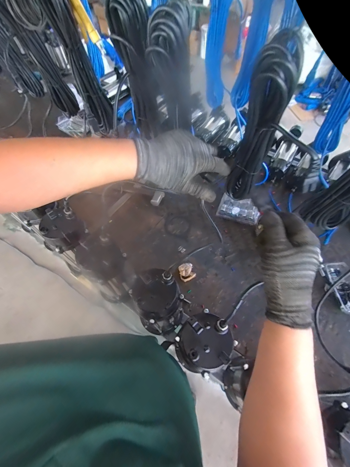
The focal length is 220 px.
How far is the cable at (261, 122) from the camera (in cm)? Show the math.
Edges: (289, 28), (233, 198)
Real size ≈ 36.5 cm
Size in the image = √((289 - 233)² + (198 - 28)²) = 179 px
Distance from the camera = focal length · real size / size in the image = 220 · 36.5 / 179 = 44.9 cm
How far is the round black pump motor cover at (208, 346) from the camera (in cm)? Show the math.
Edges: (204, 310), (204, 372)
Real size ≈ 13.7 cm
Size in the image = 372 - 310 = 62 px
Distance from the camera = focal length · real size / size in the image = 220 · 13.7 / 62 = 48.6 cm
